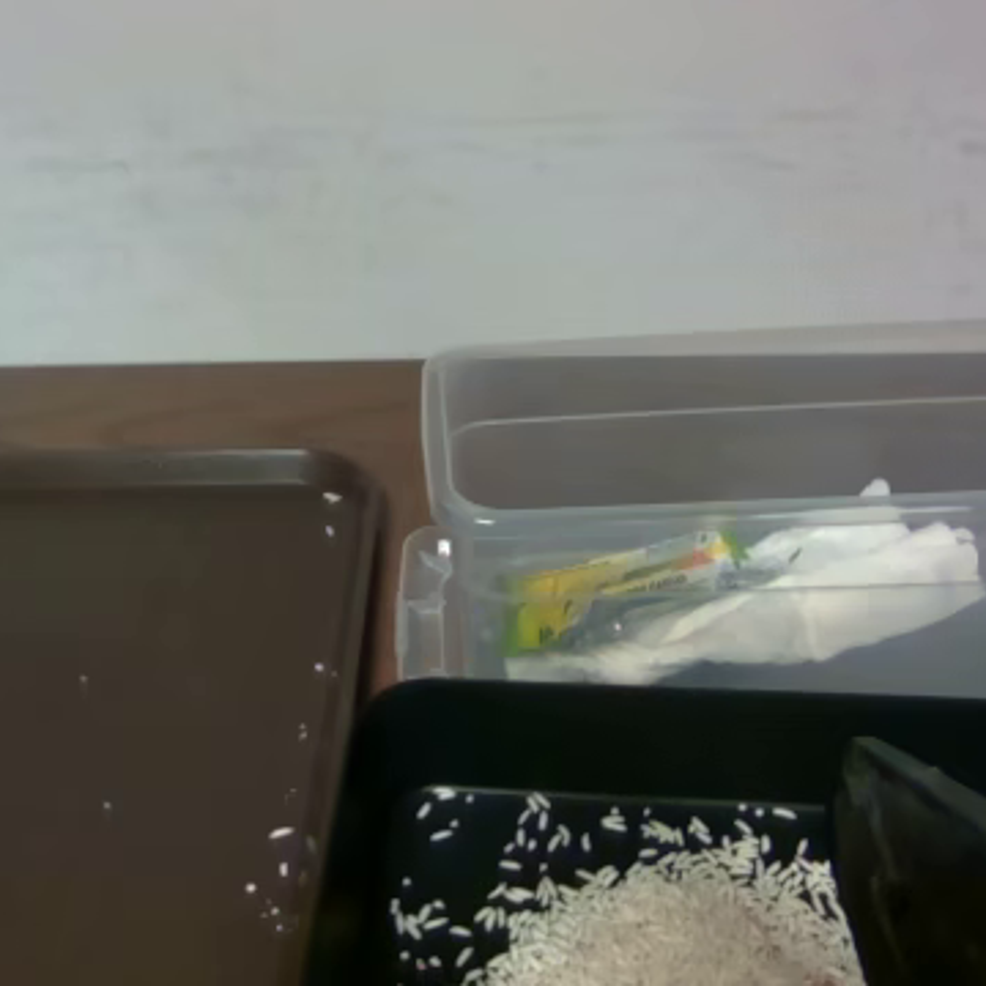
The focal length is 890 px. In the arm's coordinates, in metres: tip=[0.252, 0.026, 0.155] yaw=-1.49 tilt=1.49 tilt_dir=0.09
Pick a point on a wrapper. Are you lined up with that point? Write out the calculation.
Wrapper: at (825, 592)
Spot straight below the gripper: below the image
Gap right in the image ≈ 0.151 m
Gap up in the image ≈ 0.199 m
Image right, in the arm's axes = (cos(yaw), sin(yaw)) = (cos(-1.49), sin(-1.49)) = (0.081, -0.997)
Image up, in the arm's axes = (-sin(yaw), cos(yaw)) = (0.997, 0.081)
Move = gap right × image right + gap up × image up = 0.151 × (0.081, -0.997) + 0.199 × (0.997, 0.081) = (0.211, -0.134) m
Goal = tip + move = (0.252, 0.026) + (0.211, -0.134) = (0.463, -0.108) m
Length of the move = √(0.211² + (-0.134)²) = 0.250 m
Lined up (within 0.02 m)? 0.250 ≥ 0.02, so no
